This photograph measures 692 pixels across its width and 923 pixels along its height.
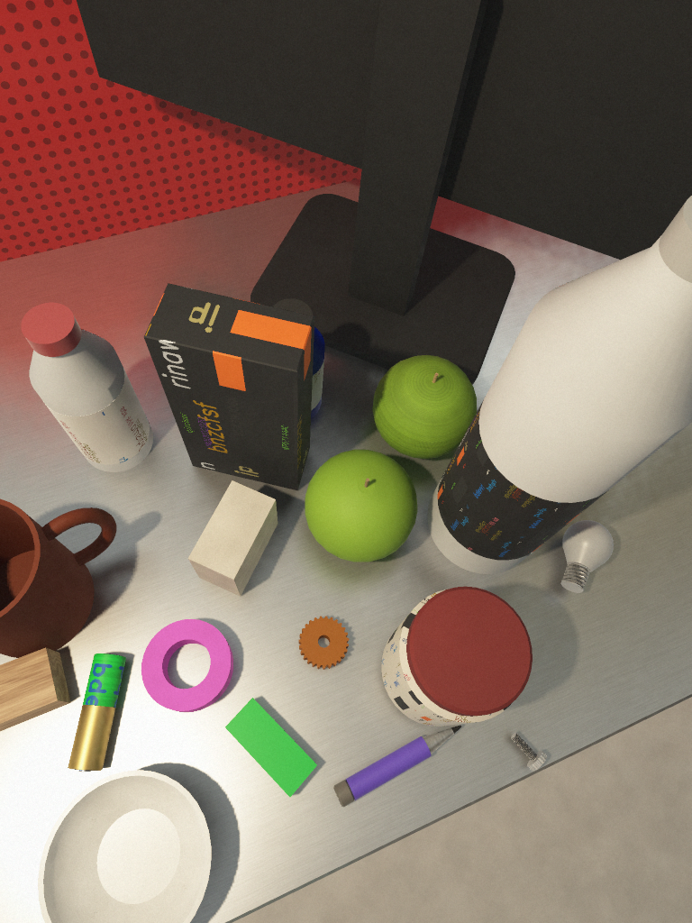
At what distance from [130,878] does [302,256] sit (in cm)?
50.3

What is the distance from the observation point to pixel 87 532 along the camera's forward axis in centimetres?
46.6

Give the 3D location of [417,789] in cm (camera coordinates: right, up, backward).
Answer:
(4.8, -21.9, -40.9)

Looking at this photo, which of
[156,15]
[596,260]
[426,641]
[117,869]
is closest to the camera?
[426,641]

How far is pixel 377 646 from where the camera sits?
0.445 m

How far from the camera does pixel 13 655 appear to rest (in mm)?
412

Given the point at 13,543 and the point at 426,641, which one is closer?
the point at 426,641

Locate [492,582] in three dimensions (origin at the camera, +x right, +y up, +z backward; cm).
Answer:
(11.3, -9.3, -47.1)

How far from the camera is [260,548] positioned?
0.453m

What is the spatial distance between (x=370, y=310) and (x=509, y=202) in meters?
0.157

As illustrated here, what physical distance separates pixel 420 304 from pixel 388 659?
324mm

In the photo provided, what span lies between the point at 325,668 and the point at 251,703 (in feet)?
0.187

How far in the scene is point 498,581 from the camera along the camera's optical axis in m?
0.472

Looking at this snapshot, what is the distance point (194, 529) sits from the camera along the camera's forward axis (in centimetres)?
47.2

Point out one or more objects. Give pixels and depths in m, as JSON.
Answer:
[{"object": "mug", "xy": [50, 580], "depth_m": 0.369}, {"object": "bolt", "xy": [529, 752], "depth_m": 0.414}]

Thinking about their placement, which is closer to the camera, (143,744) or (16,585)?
(143,744)

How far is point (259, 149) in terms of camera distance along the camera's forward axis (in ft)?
2.254

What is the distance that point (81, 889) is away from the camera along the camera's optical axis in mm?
364
